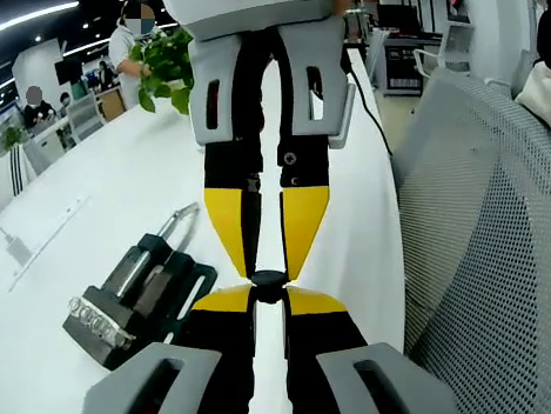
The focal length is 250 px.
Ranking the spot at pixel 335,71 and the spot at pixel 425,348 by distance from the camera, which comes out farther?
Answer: the spot at pixel 425,348
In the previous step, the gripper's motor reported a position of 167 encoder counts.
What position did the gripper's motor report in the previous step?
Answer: It reported a position of 167 encoder counts.
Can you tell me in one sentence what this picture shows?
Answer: Two grippers with yellow-tipped jaws meet at a small dark object above a white table in an office-like room, with a dark device, a green plant and a mesh chair nearby.
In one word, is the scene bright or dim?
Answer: Bright
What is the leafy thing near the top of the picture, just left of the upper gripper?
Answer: It is a green plant.
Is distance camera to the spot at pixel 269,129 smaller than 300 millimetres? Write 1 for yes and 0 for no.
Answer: 0
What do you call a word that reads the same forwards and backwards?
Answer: It is called a palindrome.
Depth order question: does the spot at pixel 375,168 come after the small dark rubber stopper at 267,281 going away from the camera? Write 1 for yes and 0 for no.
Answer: 1
